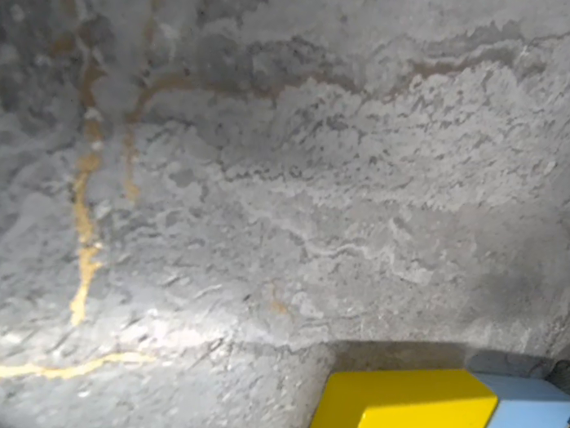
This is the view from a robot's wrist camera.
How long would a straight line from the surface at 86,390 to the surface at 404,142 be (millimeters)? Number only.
83
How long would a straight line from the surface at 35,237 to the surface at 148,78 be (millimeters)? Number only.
30
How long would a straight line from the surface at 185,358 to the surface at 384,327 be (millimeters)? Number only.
57
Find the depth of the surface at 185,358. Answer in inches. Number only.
4.4
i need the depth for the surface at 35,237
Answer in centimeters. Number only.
8.9
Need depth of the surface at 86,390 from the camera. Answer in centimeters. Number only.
10.2
